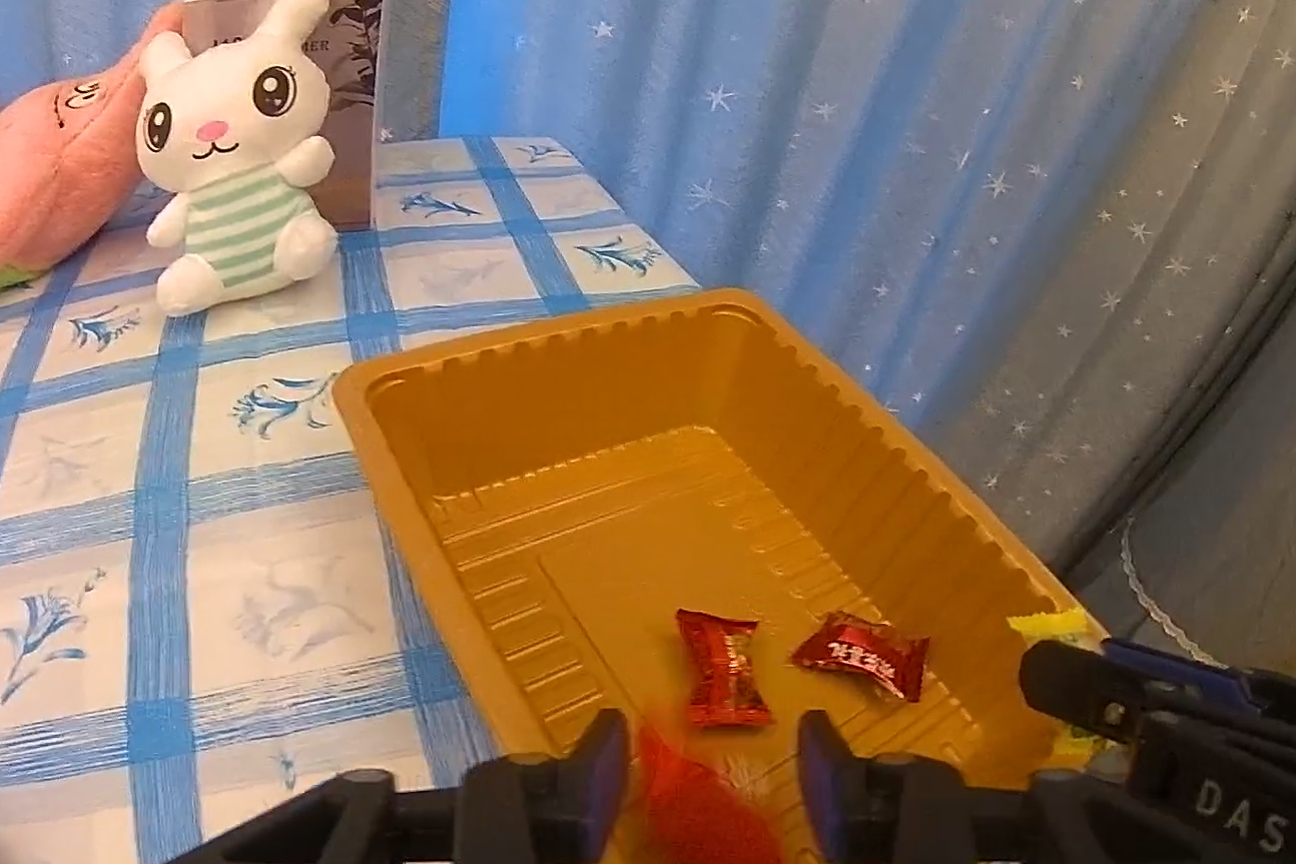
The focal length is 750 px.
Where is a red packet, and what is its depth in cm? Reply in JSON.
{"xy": [717, 641], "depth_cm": 27.9}
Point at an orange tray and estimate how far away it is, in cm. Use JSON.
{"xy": [578, 479], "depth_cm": 34.4}
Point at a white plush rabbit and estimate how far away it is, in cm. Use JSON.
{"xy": [227, 130], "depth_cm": 29.3}
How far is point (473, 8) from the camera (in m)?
0.532
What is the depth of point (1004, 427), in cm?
113.0
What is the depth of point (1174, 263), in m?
0.865
